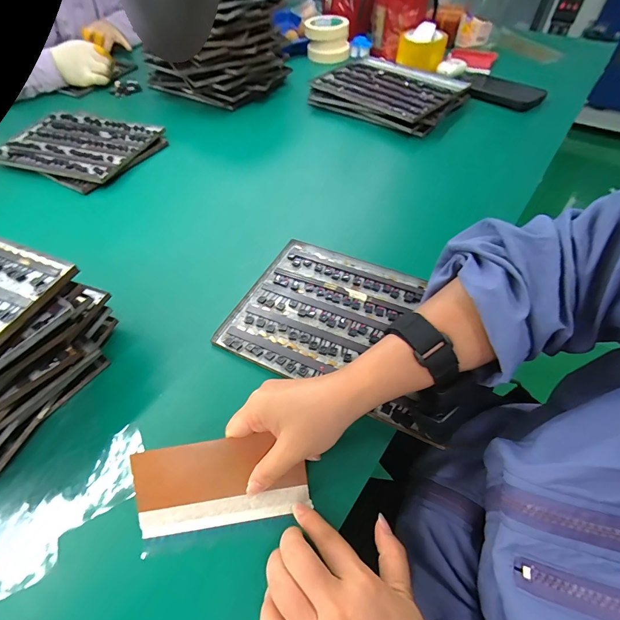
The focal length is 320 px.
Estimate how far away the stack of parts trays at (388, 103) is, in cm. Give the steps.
Edges: (316, 76), (451, 112)
True size ≈ 26.9 cm
Size in the image = √((451 − 316)² + (112 − 76)²) = 140 px
Depth = focal length × true size ÷ size in the image = 320 × 26.9 ÷ 140 = 61.5 cm
